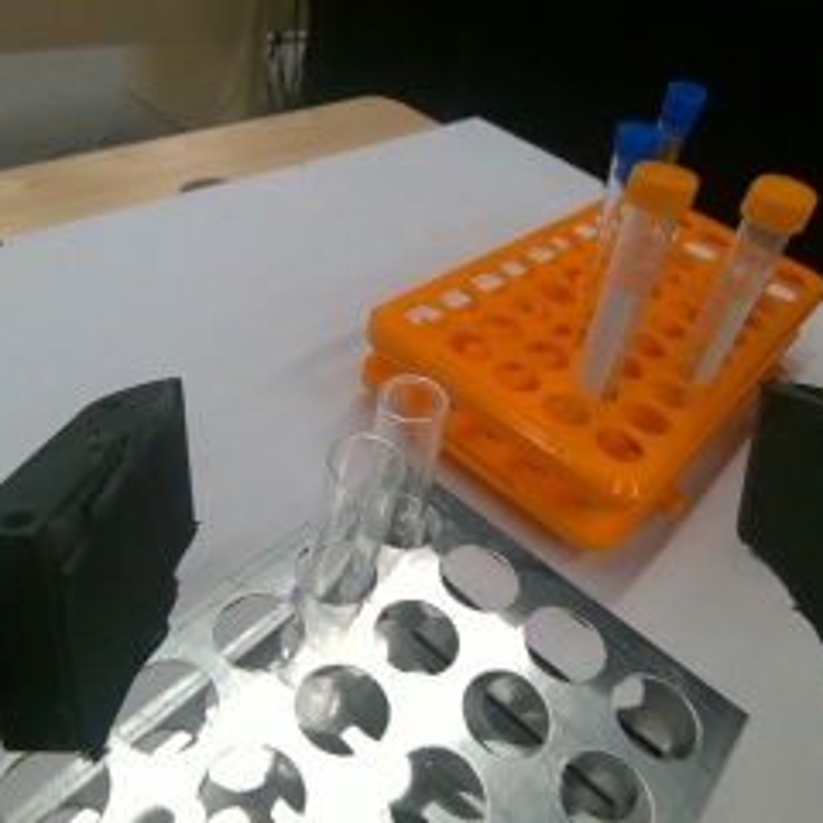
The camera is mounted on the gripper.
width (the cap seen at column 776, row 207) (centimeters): 2
